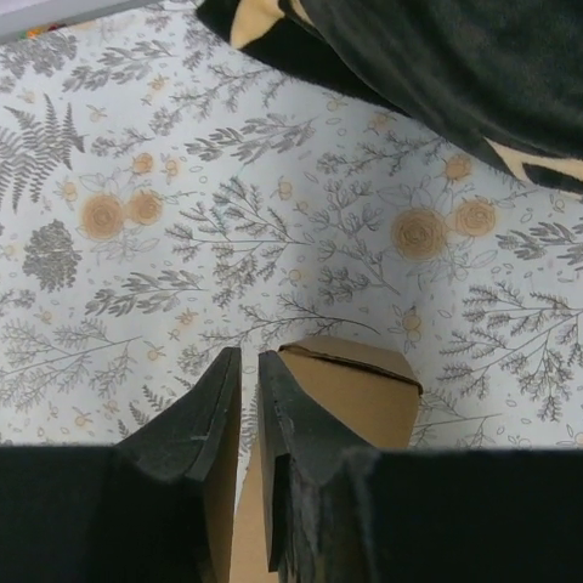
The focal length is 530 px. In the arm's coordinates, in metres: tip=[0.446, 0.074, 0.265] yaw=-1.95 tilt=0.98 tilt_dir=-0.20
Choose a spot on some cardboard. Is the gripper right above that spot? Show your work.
Cardboard: pixel (355, 377)
Going straight down, the gripper lands at: (338, 348)
Error right in the image ≈ 0.026 m
Error up in the image ≈ -0.008 m
Image right, in the arm's axes = (cos(yaw), sin(yaw)) = (cos(-1.95), sin(-1.95)) = (-0.370, -0.929)
Image up, in the arm's axes = (-sin(yaw), cos(yaw)) = (0.929, -0.370)
Move = error right · image right + error up · image up = 0.026 · (-0.370, -0.929) + (-0.008) · (0.929, -0.370) = (-0.017, -0.021) m
Target = tip + move = (0.446, 0.074) + (-0.017, -0.021) = (0.429, 0.053) m
Distance to move = √((-0.017)² + (-0.021)²) = 0.027 m
Lined up (within 0.02 m)? 0.027 ≥ 0.02, so no
